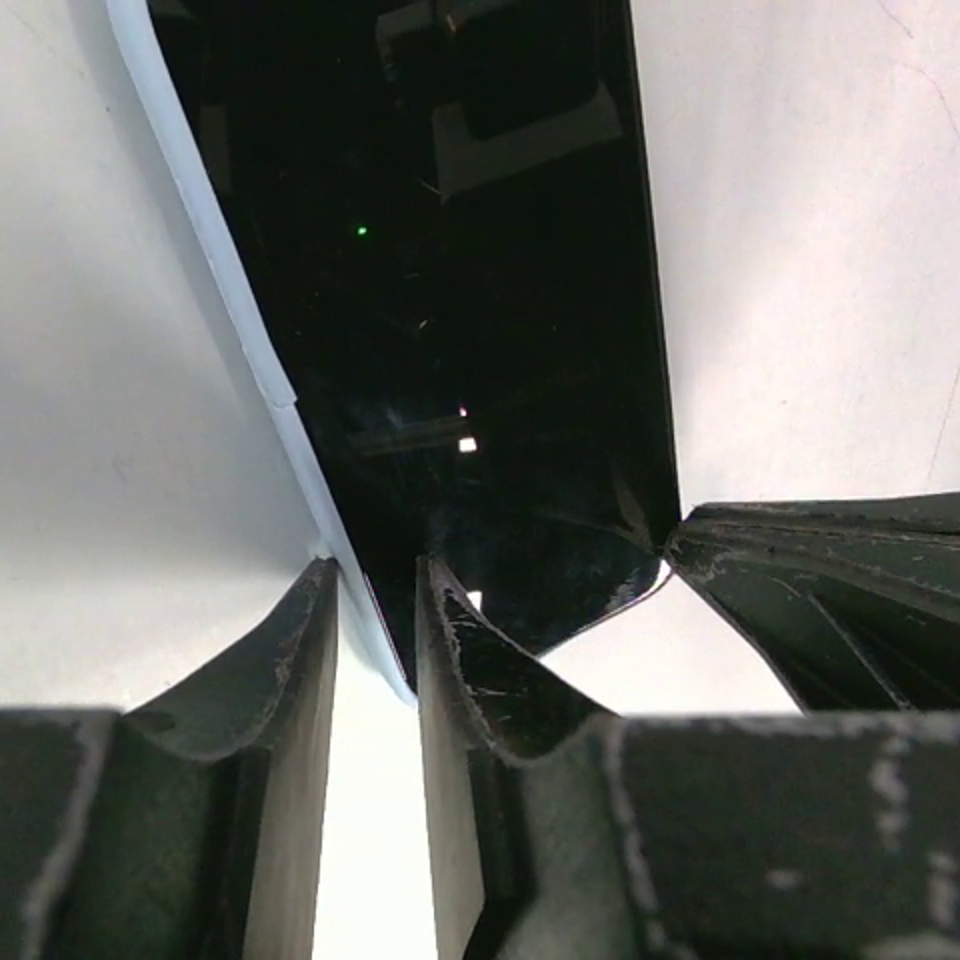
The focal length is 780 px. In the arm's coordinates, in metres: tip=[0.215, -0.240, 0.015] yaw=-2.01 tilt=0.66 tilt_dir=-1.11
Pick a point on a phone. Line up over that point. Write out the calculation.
Phone: at (439, 263)
Where the gripper would land: (368, 568)
Error right in the picture ~ 0.014 m
Error up in the picture ~ 0.055 m
Picture right, in the arm's axes = (cos(yaw), sin(yaw)) = (cos(-2.01), sin(-2.01)) = (-0.425, -0.905)
Picture up, in the arm's axes = (-sin(yaw), cos(yaw)) = (0.905, -0.425)
Move = error right * picture right + error up * picture up = 0.014 * (-0.425, -0.905) + 0.055 * (0.905, -0.425) = (0.044, -0.036) m
Goal = tip + move = (0.215, -0.240) + (0.044, -0.036) = (0.259, -0.276) m
Distance to move = sqrt(0.044**2 + (-0.036)**2) = 0.057 m
Lined up before moving (within 0.02 m)? 0.057 >= 0.02, so no
